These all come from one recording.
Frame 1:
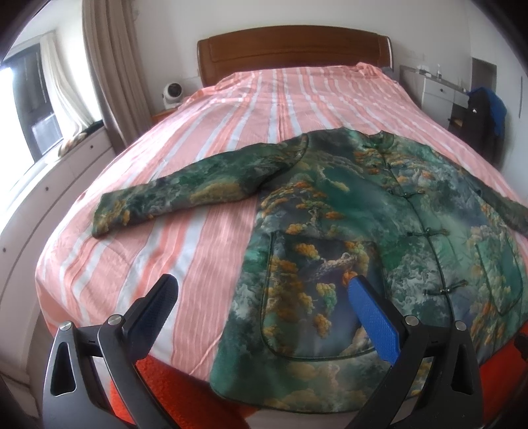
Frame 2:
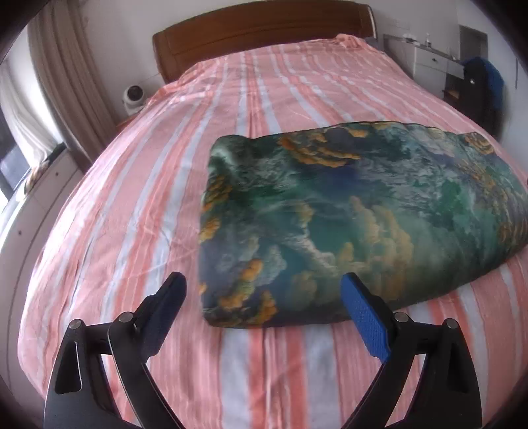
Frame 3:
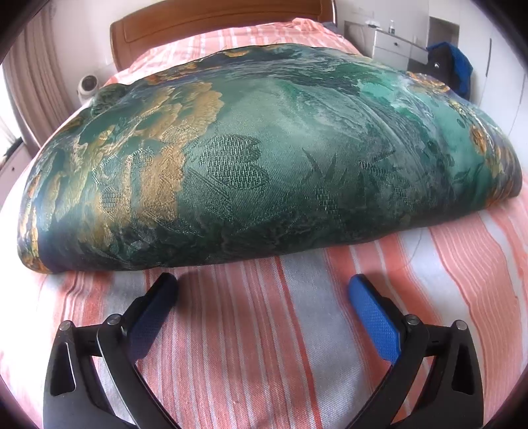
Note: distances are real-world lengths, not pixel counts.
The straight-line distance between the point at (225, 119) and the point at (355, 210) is 8 cm.
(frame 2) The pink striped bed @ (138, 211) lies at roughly 33 cm from the camera.
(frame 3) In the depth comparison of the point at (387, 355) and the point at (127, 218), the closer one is the point at (387, 355).
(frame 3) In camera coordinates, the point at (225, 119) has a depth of 9 cm.
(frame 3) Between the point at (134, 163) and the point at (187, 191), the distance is 4 cm.
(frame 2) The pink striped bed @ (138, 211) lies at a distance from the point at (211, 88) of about 80 cm.
